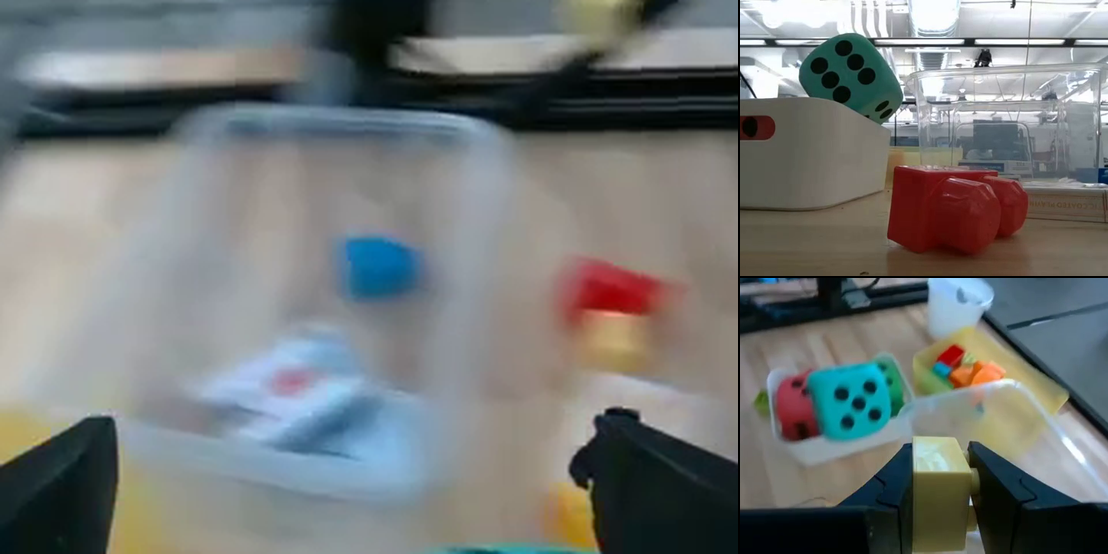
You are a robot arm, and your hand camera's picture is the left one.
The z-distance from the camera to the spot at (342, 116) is 69.0 cm.
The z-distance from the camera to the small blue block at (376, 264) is 54.0 cm.
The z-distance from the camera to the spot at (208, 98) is 75.4 cm.
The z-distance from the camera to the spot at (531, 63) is 76.1 cm.
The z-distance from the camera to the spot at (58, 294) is 57.0 cm.
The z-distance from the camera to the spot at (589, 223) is 60.6 cm.
